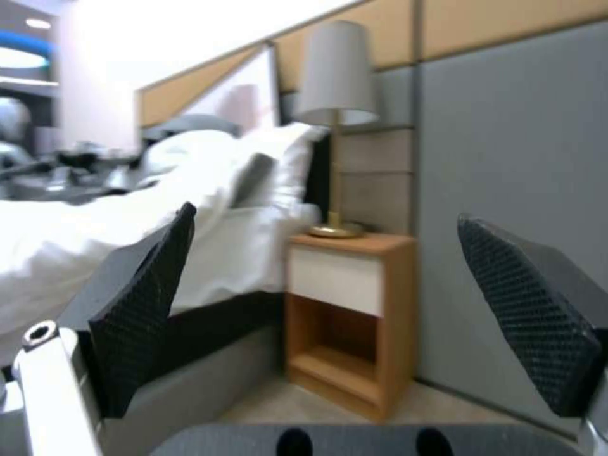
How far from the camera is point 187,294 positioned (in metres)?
0.86

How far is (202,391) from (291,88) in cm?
98.8

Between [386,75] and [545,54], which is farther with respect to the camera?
[386,75]

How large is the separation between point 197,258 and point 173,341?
0.18m

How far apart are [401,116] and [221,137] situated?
671mm

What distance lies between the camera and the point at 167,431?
0.84 meters

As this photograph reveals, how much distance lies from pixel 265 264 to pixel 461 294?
0.70 meters

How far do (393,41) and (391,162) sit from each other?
342mm

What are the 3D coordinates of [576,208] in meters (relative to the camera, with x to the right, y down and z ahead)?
(0.797, -0.053, 0.886)

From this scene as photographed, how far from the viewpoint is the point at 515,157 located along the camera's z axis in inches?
38.14

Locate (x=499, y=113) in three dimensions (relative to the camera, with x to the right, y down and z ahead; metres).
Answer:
(0.633, -0.288, 0.984)

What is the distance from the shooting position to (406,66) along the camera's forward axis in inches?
45.07

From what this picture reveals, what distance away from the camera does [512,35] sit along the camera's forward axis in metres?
0.95

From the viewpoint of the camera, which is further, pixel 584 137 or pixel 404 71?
pixel 404 71

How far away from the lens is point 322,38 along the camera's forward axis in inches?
39.64

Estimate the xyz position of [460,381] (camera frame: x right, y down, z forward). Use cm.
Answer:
(57.3, 40.9, 112.2)

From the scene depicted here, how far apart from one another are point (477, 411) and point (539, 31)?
923mm

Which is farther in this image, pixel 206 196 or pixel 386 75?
pixel 386 75

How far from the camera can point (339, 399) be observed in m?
1.07

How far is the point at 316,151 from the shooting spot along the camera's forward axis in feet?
4.58

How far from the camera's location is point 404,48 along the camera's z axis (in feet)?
3.74
